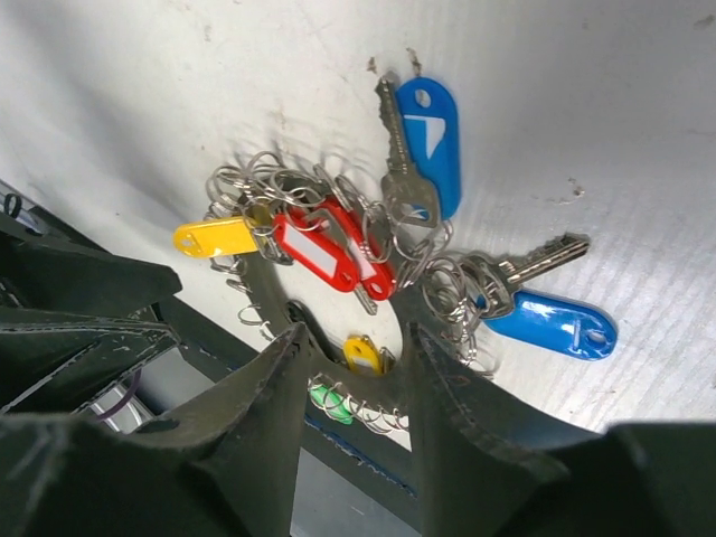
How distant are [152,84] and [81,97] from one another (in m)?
0.09

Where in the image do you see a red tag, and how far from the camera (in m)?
(327, 252), 0.205 m

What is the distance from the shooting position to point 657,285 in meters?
0.14

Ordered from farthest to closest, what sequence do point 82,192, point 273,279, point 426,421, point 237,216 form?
1. point 82,192
2. point 273,279
3. point 237,216
4. point 426,421

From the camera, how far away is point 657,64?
106 mm

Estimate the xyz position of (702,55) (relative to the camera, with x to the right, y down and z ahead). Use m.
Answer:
(0.072, -0.045, 0.100)

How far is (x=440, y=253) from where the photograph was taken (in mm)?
182

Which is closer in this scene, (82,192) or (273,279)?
(273,279)

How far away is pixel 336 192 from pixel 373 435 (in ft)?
0.65

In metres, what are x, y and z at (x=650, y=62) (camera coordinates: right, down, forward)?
(0.065, -0.046, 0.107)

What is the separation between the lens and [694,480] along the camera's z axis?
0.03 meters

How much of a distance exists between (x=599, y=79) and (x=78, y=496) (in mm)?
128

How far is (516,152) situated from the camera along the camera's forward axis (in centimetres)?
13.9

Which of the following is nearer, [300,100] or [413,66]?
[413,66]

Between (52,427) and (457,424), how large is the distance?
0.182ft

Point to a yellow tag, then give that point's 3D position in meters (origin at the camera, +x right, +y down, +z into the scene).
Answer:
(215, 237), at (-0.070, -0.015, 0.237)

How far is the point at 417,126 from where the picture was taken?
0.15 metres

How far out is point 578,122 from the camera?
0.12m

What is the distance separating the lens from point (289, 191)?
0.21 metres
